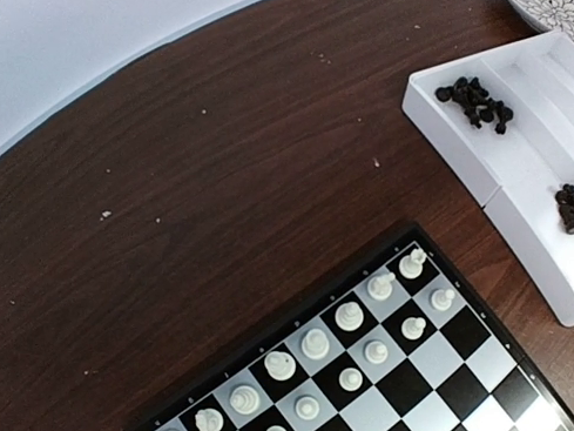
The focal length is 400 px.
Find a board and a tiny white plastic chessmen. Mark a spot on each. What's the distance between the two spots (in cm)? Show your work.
Board: at (464, 382), depth: about 26.6 cm
Tiny white plastic chessmen: at (278, 363), depth: about 26.4 cm
Offset in the image plane: about 13.5 cm
Depth offset = 26.6 - 26.4 = 0.2 cm
Distance = sqrt(offset in the image plane^2 + depth offset^2) = sqrt(13.5^2 + 0.2^2) = 13.5 cm
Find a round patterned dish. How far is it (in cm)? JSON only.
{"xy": [549, 2], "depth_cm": 46.9}
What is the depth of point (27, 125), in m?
0.38
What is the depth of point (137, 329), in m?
0.29
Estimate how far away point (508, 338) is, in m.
0.28
